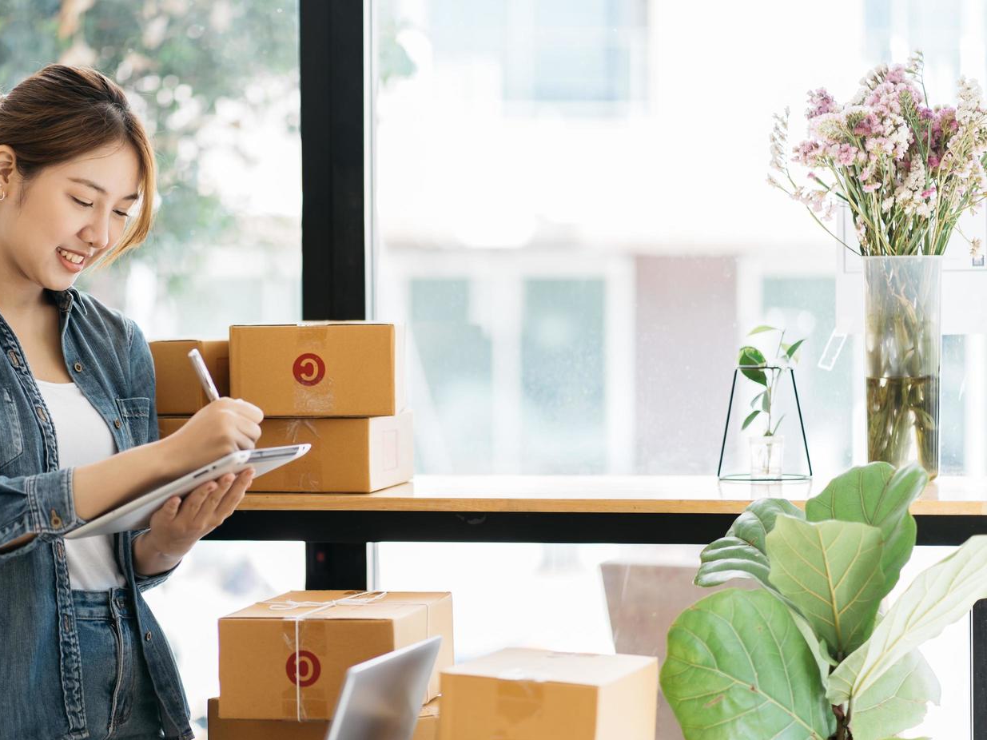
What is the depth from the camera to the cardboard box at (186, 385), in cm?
342.8
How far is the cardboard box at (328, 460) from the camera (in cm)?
337.7
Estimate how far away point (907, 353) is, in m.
3.363
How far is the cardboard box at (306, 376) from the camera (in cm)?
335.7
